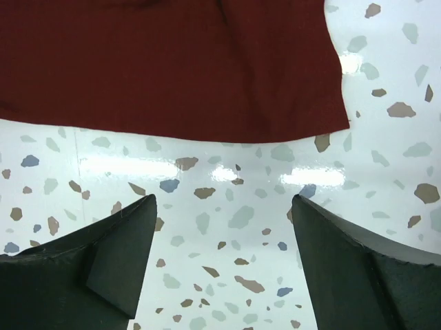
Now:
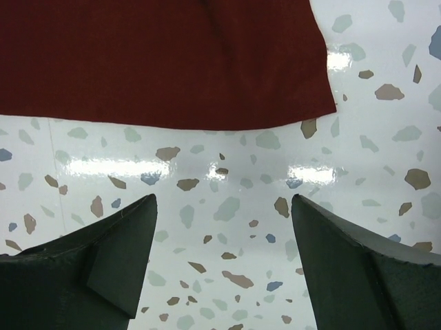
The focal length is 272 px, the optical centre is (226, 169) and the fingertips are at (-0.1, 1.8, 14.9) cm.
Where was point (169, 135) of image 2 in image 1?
[188, 146]
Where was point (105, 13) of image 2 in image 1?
[131, 30]
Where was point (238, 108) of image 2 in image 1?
[255, 123]
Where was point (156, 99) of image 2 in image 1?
[177, 112]
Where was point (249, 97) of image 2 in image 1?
[265, 112]
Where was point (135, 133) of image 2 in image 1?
[155, 143]
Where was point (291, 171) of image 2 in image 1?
[304, 183]
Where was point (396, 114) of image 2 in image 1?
[407, 131]
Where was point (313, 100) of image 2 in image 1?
[327, 116]
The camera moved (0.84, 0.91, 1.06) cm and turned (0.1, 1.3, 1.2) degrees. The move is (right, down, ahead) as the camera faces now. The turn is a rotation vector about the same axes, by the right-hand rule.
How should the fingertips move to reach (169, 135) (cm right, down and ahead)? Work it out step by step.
Same point in image 1: (188, 146)
Lens distortion: small
Without the rotation = (188, 146) rotated by (-0.1, -1.3, -1.2) degrees = (181, 147)
Disparity in x = 181 − 169 = 12 px
Pixels from centre = 181 − 226 = -45 px
Depth = (focal length × move right − pixels from centre × move ahead) ÷ disparity = (272 × 0.84 − (-45) × 1.06) ÷ 12 = (228.48 − (-47.7)) ÷ 12 = 276.18 ÷ 12 = 23.0 cm
Right of the camera = (x − centre x) × depth ÷ focal length = (169 − 226) × 23.0 ÷ 272 = -4.8 cm
Down from the camera = (y − centre y) × depth ÷ focal length = (135 − 169) × 23.0 ÷ 272 = -2.9 cm
From the fingertips = (right, down, depth) − fingertips = (-4.8, -2.9, 23.0) − (-0.1, 1.8, 14.9) = (-4.7, -4.7, 8.1) cm
Between the fingers? no
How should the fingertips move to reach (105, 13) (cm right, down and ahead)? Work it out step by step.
Same point in image 1: (131, 30)
Lens distortion: small
Without the rotation = (131, 30) rotated by (-0.1, -1.3, -1.2) degrees = (121, 32)
Disparity in y = 32 − 13 = 19 px
Pixels from centre = 32 − 169 = -137 px
Depth = (focal length × move down − pixels from centre × move ahead) ÷ disparity = (272 × 0.91 − (-137) × 1.06) ÷ 19 = (247.52 − (-145.22)) ÷ 19 = 392.74 ÷ 19 = 20.7 cm
Right of the camera ≈ -9.4 cm
Down from the camera ≈ -12.1 cm
From the fingertips = (right, down, depth) − fingertips = (-9.4, -12.1, 20.7) − (-0.1, 1.8, 14.9) = (-9.3, -13.9, 5.8) cm
Between the fingers? no
